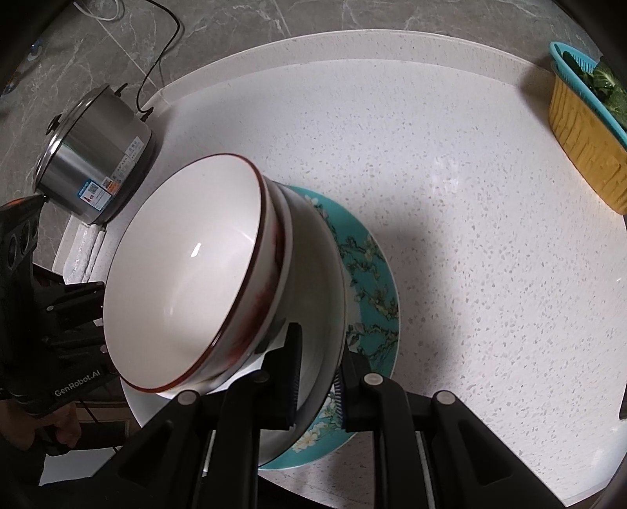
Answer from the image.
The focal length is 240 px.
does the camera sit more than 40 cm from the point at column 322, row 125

No.

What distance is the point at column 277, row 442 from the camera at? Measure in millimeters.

87 mm.

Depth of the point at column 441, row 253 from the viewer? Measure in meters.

0.170 m.

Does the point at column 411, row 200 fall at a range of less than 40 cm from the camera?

Yes.

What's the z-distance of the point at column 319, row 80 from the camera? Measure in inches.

11.8 in.

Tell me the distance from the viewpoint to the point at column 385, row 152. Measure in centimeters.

21.3 cm.

